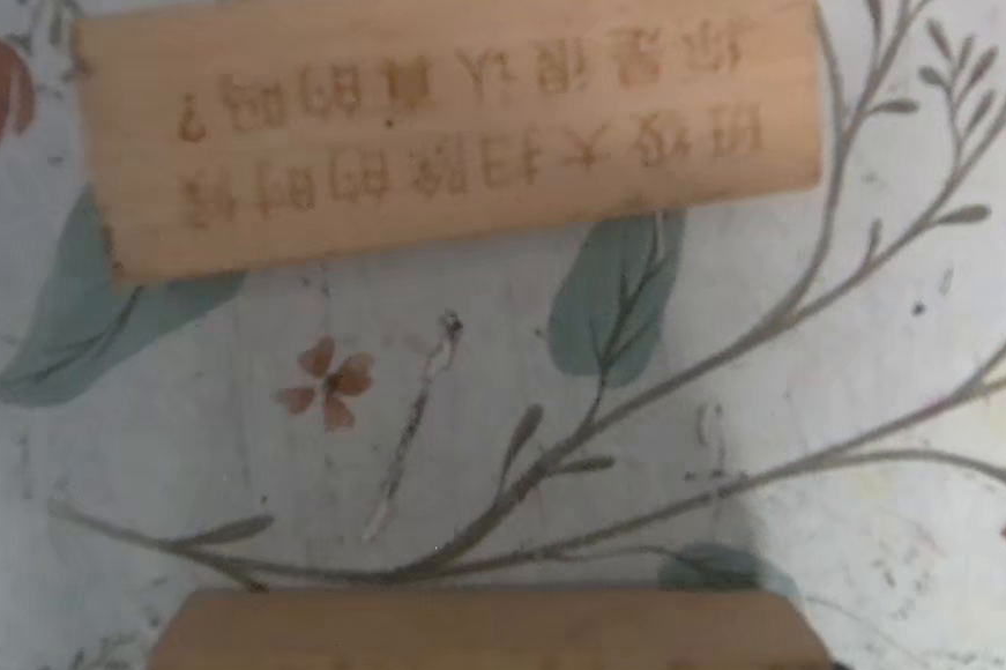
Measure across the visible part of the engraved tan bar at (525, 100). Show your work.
Actual size ≈ 7.4 cm
Endpoints: (88, 153), (815, 66)
Size in the image = √((815 − 88)² + (153 − 66)²) = 732 px
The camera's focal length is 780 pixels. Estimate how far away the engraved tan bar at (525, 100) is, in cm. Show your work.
Distance = focal length × actual size / size in the image = 780 × 7.4 / 732 = 7.9 cm
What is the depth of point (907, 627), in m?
0.108
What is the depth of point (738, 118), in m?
0.082
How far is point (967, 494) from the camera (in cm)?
10.7
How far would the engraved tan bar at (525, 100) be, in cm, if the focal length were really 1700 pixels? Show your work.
Distance = focal length × actual size / size in the image = 1700 × 7.4 / 732 = 17.2 cm
